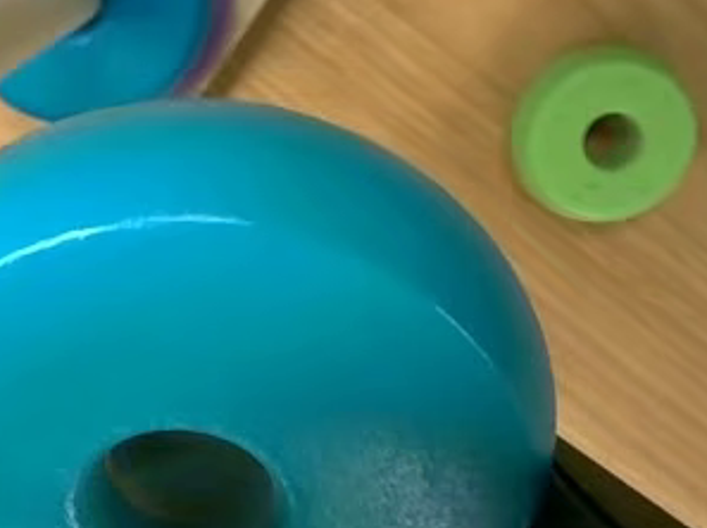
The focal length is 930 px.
Input: In terms of distance from the camera, by what margin does pixel x=310, y=53 exceed pixel x=353, y=357? In metres, please. Leave out the unit.
Output: 0.208
Input: Tell me how far into the scene pixel x=577, y=22 sits, measured from the camera. In metres, please. Leave out the unit.
Output: 0.287
Input: What depth does the camera see pixel x=651, y=253 at? In metres, please. Leave out the unit.
Output: 0.318
Input: Please tell me the depth of pixel x=665, y=381 as seen from the camera. In metres, please. Leave out the unit.
Output: 0.336
Input: Which is closer: pixel x=108, y=215, pixel x=593, y=346?
Output: pixel x=108, y=215
Input: Calculate the distance from pixel x=577, y=22 to pixel x=665, y=381. In metres, please. Leave out the unit.
Output: 0.127
